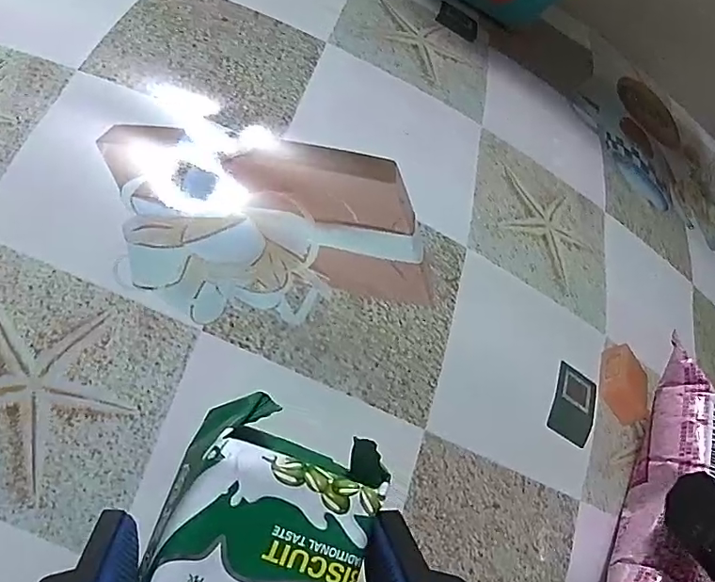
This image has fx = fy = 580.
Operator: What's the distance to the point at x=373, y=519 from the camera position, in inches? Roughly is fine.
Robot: 4 inches
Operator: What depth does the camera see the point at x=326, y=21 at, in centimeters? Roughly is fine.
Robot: 21 centimeters
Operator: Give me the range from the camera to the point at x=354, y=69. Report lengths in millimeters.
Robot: 200 millimeters
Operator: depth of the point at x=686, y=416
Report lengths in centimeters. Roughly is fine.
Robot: 16 centimeters
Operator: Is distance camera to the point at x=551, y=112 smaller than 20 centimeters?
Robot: no
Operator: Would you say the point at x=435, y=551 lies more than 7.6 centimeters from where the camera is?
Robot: yes
